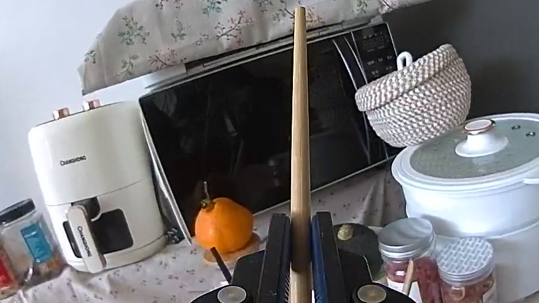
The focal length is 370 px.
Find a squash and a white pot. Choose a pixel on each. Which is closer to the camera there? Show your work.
Squash: at (222, 223), depth: about 44.3 cm
White pot: at (496, 180), depth: about 31.3 cm
Comparison: 31.3 < 44.3
Closer to the camera: white pot
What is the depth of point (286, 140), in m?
0.600
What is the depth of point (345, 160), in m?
0.636
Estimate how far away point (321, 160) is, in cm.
62.6
